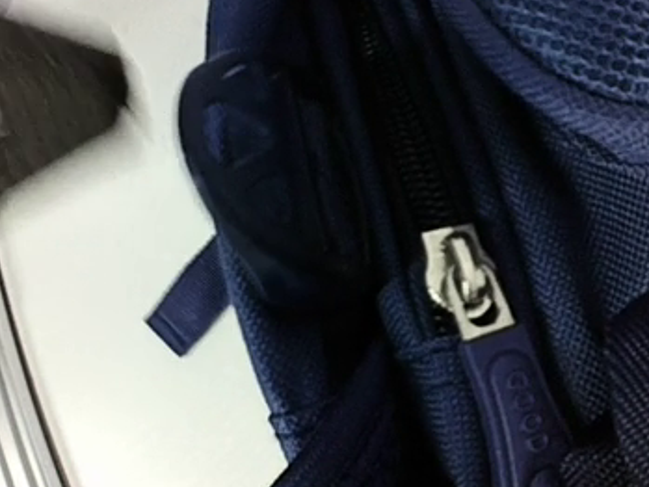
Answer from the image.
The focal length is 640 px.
Comparing how far the point at (168, 62) and the point at (205, 467) are from the camera, the nearer is the point at (205, 467).
From the lens, the point at (80, 447) is about 0.328m away.
Comparing the point at (142, 227) with the point at (211, 367), the nearer to the camera is the point at (211, 367).
The point at (15, 274) appears at a camera distance of 0.394m.
Going straight from the point at (170, 370) to the point at (205, 467) covers 0.048m.
The scene depth at the point at (170, 370) is 0.291m.
